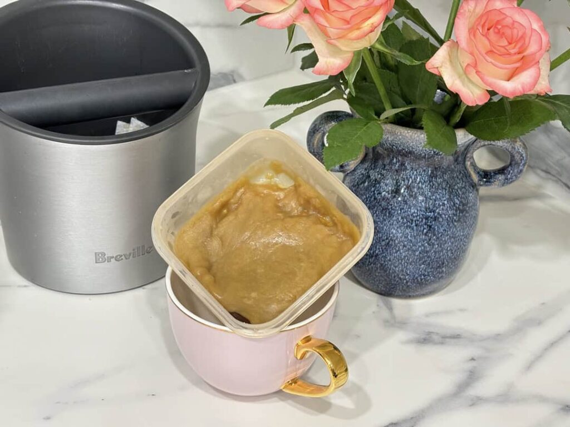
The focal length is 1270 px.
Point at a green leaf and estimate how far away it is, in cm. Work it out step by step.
Pixel: (507, 124)
Opposite edges: (466, 127), (553, 112)
Span in pixels = sqrt((553 - 466)^2 + (127 - 112)^2) = 88 px
Physical span ≈ 5.2 cm
Distance = focal length * physical span / span in pixels = 1270 * 5.2 / 88 = 75.0 cm
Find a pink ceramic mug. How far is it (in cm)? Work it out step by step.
Pixel: (255, 354)
Opposite edges: (172, 330), (347, 368)
Span in pixels = sqrt((347 - 172)^2 + (368 - 330)^2) = 179 px
Physical span ≈ 10.4 cm
Distance = focal length * physical span / span in pixels = 1270 * 10.4 / 179 = 73.8 cm
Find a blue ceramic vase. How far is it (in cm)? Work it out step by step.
Pixel: (417, 203)
Opposite edges: (413, 129), (422, 295)
Span in pixels = sqrt((422 - 413)^2 + (295 - 129)^2) = 166 px
Physical span ≈ 10.5 cm
Distance = focal length * physical span / span in pixels = 1270 * 10.5 / 166 = 80.3 cm
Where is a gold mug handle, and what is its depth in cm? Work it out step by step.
Pixel: (330, 362)
Opposite edges: (304, 396), (332, 343)
Span in pixels = sqrt((332 - 304)^2 + (396 - 343)^2) = 60 px
Physical span ≈ 3.4 cm
Distance = focal length * physical span / span in pixels = 1270 * 3.4 / 60 = 72.0 cm
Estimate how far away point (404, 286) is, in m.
0.829
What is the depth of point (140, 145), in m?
0.761
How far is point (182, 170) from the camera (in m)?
0.810
